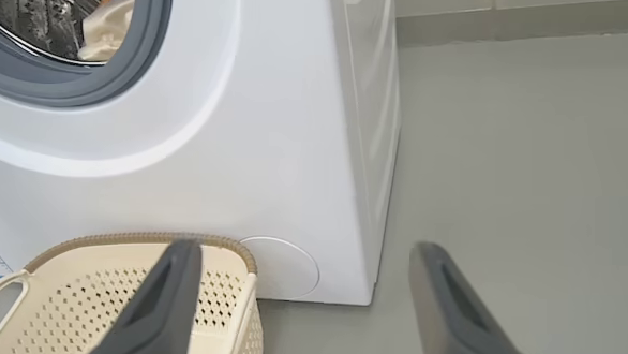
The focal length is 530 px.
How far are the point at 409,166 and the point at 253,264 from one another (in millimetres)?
364

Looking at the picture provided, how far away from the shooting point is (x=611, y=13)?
1.006 metres

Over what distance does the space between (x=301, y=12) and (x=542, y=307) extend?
1.336 feet

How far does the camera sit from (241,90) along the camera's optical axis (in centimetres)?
44.8

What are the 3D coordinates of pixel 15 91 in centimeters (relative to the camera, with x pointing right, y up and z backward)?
(-30.7, 8.7, -52.0)

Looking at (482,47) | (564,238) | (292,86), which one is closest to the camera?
(292,86)

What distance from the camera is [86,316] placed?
2.046 feet

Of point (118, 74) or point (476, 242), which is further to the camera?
point (476, 242)

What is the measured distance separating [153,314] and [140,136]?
476mm

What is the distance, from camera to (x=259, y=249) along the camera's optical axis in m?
0.570

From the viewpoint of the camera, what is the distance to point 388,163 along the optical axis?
0.703m

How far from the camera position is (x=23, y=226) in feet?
2.071

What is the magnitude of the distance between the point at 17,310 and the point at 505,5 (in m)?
0.979

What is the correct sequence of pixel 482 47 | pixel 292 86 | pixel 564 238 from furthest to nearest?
pixel 482 47 > pixel 564 238 > pixel 292 86

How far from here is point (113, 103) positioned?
0.510 metres

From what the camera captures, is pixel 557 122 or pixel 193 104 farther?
pixel 557 122

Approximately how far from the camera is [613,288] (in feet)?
1.905

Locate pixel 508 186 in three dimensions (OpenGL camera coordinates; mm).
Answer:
(265, -12, -733)

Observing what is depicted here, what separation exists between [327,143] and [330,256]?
5.76 inches

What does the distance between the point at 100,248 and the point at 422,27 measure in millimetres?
773

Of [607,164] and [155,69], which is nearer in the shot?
[155,69]

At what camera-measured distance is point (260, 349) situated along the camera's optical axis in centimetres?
50.9

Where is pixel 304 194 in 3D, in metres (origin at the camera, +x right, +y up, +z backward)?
(-0.010, -0.017, -0.509)
